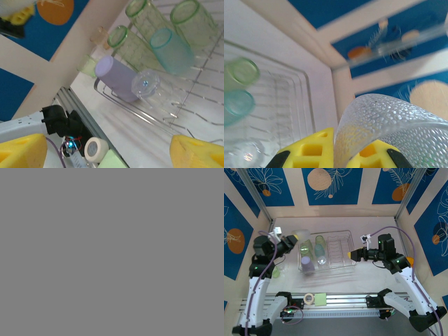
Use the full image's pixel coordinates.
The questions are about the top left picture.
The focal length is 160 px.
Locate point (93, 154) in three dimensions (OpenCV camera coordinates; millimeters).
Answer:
(-54, 202, 465)

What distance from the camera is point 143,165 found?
38.9cm

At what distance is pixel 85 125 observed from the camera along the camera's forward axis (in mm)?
584

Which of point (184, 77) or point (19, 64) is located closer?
point (184, 77)

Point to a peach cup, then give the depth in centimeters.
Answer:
(98, 35), 64.7 centimeters

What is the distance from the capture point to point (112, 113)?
52.8cm

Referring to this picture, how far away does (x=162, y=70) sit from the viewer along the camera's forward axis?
1.504ft

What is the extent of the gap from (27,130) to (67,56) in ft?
1.38

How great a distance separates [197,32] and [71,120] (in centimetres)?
44.0

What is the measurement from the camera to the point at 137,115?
1.508ft

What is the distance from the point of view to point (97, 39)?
0.65 meters

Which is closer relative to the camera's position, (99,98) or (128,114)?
(128,114)

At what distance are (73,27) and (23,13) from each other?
0.49 m

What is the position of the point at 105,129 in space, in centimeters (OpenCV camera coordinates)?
(-2.0, 14.3, 51.6)

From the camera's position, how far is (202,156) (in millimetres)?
68

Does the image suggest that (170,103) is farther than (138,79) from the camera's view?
Yes

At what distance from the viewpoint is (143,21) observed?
40.2 cm

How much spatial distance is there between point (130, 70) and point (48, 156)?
1.666 ft
